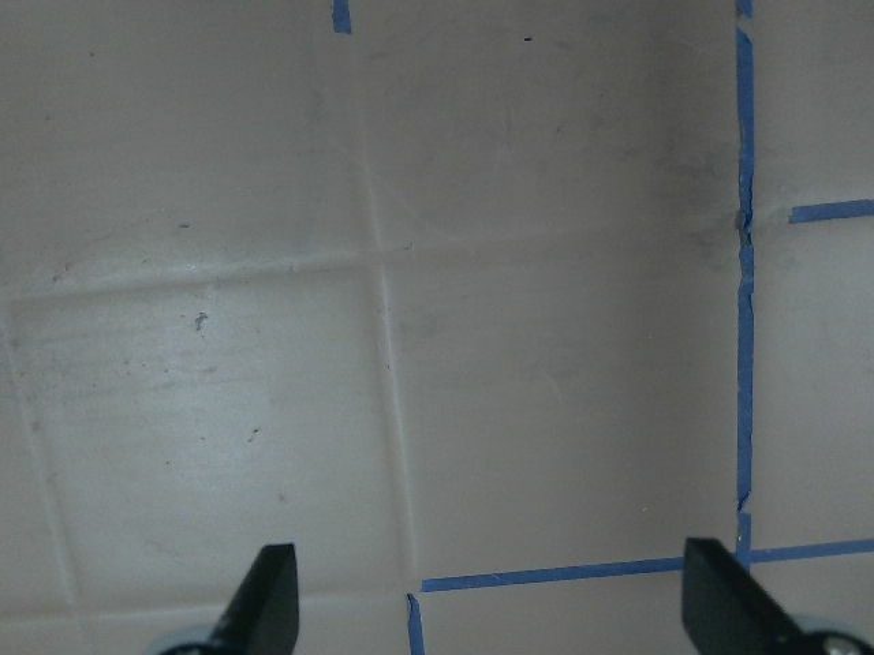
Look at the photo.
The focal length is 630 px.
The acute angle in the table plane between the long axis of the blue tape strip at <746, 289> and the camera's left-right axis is 85°.
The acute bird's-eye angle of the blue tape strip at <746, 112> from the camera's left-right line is 84°.
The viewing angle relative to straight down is 12°.
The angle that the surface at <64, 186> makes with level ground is 0°.
